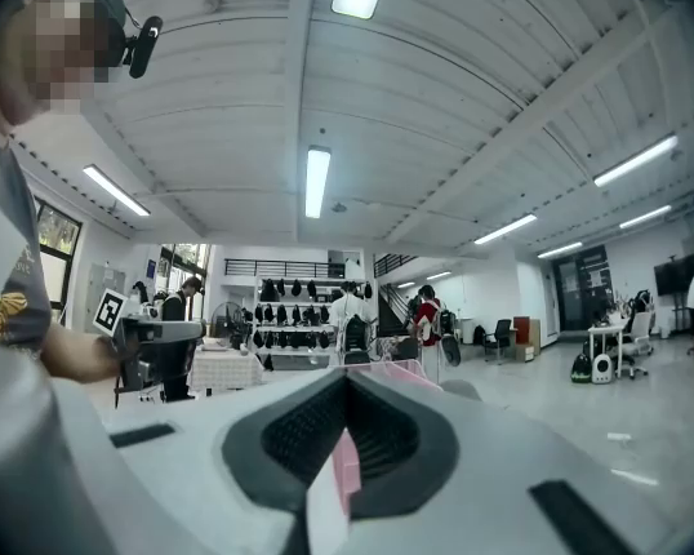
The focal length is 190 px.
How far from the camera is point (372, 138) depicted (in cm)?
165.0

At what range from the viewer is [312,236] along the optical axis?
3805 millimetres

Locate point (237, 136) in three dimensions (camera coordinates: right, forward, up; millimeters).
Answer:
(-1056, 1493, 1363)

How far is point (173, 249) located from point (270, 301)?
185.62 inches

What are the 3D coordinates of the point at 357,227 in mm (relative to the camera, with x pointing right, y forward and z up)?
(205, 3617, 944)

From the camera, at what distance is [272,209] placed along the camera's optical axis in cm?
285.8

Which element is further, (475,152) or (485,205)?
(485,205)

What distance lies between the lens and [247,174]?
2.05 metres

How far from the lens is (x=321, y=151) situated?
1389 millimetres

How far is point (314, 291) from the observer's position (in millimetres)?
3167

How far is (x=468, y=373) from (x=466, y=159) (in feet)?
12.26

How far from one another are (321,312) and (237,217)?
7.145 feet

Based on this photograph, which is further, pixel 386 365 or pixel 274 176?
pixel 274 176

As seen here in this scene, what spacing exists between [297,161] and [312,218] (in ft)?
5.01

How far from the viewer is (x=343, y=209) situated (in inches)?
90.33

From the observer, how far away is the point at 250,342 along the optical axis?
9.153 ft

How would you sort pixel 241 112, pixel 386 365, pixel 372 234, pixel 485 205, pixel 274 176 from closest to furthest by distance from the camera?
pixel 386 365
pixel 241 112
pixel 274 176
pixel 485 205
pixel 372 234

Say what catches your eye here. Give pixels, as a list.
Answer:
- organizer [399,374]
